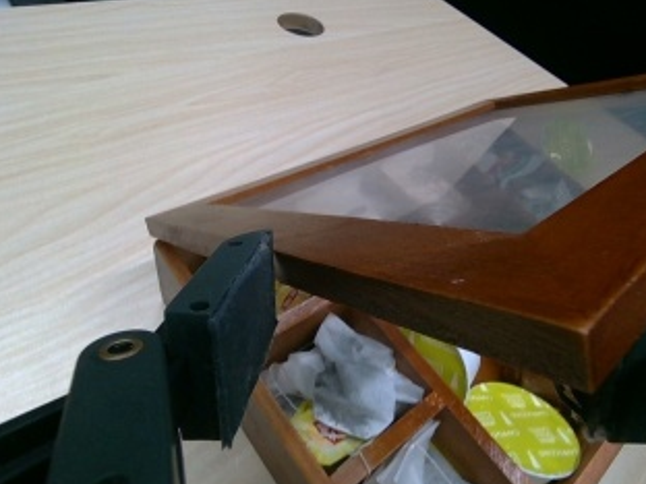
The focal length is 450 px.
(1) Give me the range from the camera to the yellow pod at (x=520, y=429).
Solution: 19.2 centimetres
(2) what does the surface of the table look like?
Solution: it's pale with a light wood grain running across it.
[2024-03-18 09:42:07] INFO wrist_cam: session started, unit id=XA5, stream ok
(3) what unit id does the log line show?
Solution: unit id XA5
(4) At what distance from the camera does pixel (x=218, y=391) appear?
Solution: 7.4 centimetres
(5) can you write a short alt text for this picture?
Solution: a black robot gripper beside a partly open wooden box with a see-through lid, holding pouches and pods on a pale table.
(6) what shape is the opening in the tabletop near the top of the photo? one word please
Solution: round
